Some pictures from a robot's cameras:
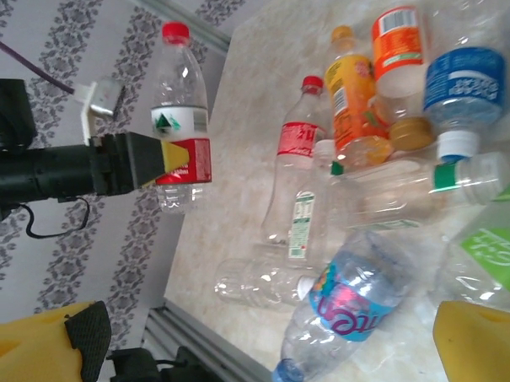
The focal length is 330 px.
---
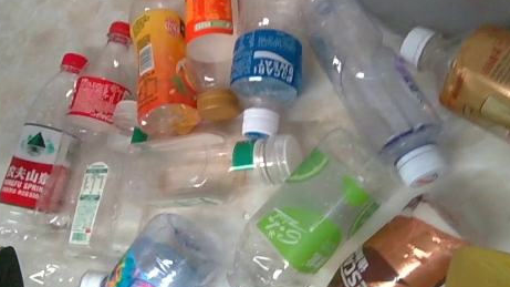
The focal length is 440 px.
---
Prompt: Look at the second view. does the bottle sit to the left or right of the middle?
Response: Left

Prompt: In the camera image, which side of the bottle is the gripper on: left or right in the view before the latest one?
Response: Left

